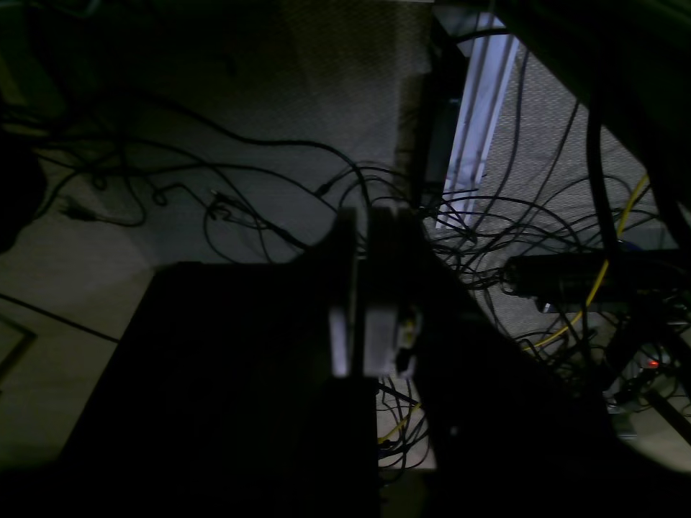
[request] Please determine whether the spot at pixel (100, 324) is closer to the camera than the spot at pixel (431, 40). True or false?
[reply] false
[request] how about the spot at pixel (462, 238), is it farther than 10 inches from the camera
True or false?
[reply] true
[request] The spot at pixel (153, 132): more than 14 inches from the lens or not? True or false?
[reply] true
[request] Depth estimate for the spot at pixel (539, 178), please. Give it in inches. Just the number.
[reply] 27.9
[request] Work out how far the spot at pixel (204, 89) is from the camera's viewpoint. Give it in inches. Just the number.
[reply] 25.6
[request] The spot at pixel (431, 40) to the spot at pixel (462, 238), how far (inches)? Just the number.
[reply] 14.9
[request] If I'm looking through this camera, how far away is the spot at pixel (98, 201) (inches)? Just the number.
[reply] 32.5
